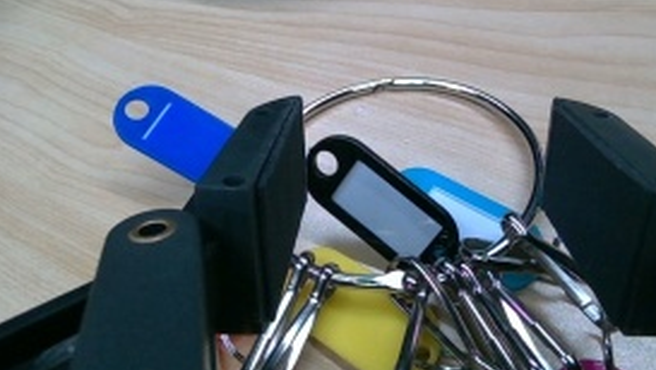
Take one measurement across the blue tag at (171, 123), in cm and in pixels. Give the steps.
Real size ≈ 2.0 cm
Edge pixels: (151, 158), (185, 100)
Apparent size = √((185 - 151)² + (158 - 100)²) = 67 px
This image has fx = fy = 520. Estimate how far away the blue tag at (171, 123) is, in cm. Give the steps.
Distance = focal length × real size / apparent size = 520 × 2.0 / 67 = 15.5 cm
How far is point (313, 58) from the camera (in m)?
0.205
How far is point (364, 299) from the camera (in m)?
0.129
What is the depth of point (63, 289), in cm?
14.6
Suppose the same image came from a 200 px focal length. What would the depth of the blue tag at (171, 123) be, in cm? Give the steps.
Distance = focal length × real size / apparent size = 200 × 2.0 / 67 = 6.0 cm
